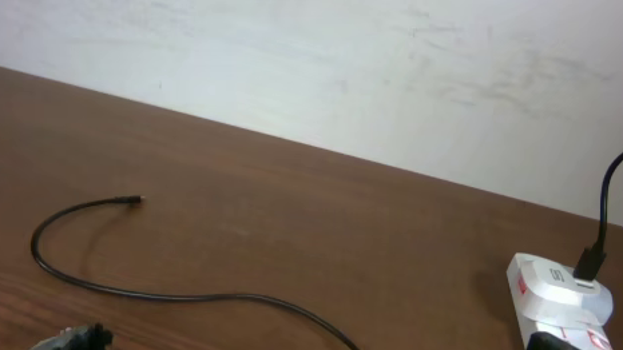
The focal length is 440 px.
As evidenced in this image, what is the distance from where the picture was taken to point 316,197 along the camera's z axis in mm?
511

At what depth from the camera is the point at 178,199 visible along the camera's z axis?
0.456 meters

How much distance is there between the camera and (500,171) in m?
0.599

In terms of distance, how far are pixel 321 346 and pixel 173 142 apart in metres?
0.364

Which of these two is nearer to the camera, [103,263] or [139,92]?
[103,263]

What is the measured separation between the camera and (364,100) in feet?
1.965

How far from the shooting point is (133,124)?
23.61 inches

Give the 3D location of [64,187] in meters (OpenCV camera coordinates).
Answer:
(-0.247, 0.013, 0.436)

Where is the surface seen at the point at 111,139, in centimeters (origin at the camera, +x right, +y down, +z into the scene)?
(-25.2, -4.4, 55.1)

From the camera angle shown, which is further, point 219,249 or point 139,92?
point 139,92

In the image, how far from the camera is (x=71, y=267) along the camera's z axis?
340 millimetres

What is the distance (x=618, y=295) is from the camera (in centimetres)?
44.2

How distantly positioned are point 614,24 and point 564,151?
160mm

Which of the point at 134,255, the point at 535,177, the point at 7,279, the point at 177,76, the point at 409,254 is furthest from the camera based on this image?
the point at 177,76

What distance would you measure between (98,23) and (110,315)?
19.12 inches

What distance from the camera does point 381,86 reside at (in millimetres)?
585

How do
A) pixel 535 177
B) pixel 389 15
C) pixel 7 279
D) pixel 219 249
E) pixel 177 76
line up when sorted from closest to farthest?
pixel 7 279 < pixel 219 249 < pixel 389 15 < pixel 535 177 < pixel 177 76

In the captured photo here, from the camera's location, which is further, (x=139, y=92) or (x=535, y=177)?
(x=139, y=92)

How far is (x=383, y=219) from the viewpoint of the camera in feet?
1.622

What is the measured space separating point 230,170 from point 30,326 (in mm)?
285

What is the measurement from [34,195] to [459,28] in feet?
1.655

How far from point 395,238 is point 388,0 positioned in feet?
0.963

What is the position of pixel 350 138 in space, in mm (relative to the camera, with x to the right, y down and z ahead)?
(57, -52, 626)
